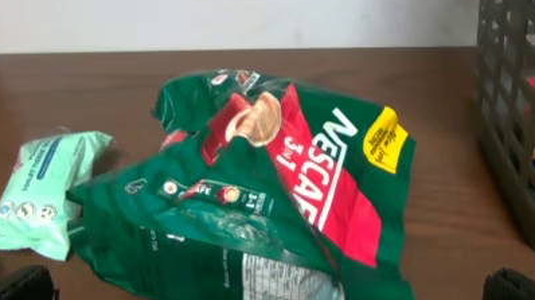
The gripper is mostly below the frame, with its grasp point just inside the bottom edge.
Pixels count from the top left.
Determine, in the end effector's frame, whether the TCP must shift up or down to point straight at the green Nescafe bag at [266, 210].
down

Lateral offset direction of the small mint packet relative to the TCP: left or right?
left

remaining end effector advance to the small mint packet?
around 20.9 centimeters

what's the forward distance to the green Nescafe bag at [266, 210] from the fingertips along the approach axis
around 12.6 centimeters

